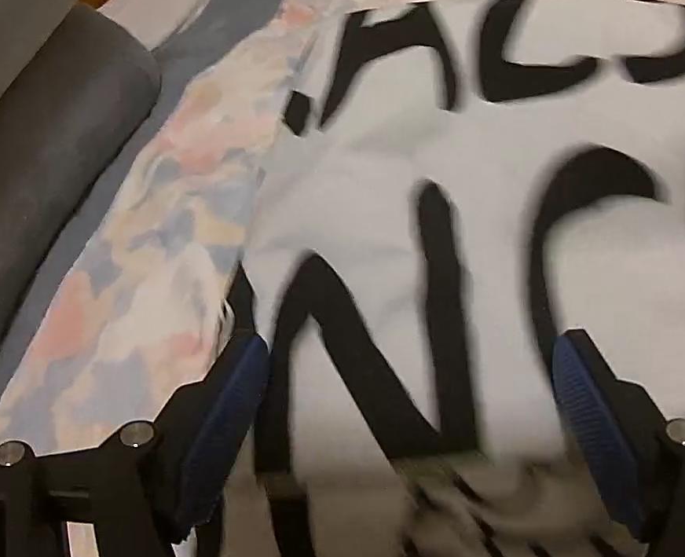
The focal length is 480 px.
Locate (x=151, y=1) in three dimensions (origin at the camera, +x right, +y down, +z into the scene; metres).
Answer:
(-0.452, -0.587, 0.897)

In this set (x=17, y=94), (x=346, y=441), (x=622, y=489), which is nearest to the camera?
(x=622, y=489)

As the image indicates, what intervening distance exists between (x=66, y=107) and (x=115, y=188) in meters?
0.137

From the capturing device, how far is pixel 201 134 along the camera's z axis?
48.5cm

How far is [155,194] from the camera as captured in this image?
0.442 meters

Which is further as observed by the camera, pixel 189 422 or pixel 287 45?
pixel 287 45

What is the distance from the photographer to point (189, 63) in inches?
25.29

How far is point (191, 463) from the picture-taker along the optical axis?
2.99 inches

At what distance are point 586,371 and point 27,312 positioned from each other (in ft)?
1.565

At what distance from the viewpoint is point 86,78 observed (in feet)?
1.688

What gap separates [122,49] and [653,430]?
26.85 inches

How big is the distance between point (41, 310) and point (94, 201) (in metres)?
0.147

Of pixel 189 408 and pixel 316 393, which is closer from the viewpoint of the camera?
pixel 189 408

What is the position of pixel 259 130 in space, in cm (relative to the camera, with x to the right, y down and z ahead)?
(-8.5, -14.4, 46.3)

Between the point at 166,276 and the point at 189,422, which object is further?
the point at 166,276

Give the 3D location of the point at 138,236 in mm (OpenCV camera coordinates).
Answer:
(-184, -32, 410)

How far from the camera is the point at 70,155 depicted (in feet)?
1.642

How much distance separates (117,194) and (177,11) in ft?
1.921

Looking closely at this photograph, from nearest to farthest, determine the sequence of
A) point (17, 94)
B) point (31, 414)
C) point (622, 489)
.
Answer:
point (622, 489), point (31, 414), point (17, 94)

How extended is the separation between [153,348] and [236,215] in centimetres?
13.0

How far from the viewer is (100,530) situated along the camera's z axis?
57mm

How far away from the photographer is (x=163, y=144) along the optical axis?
49.5 cm

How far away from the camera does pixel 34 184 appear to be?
1.538 ft
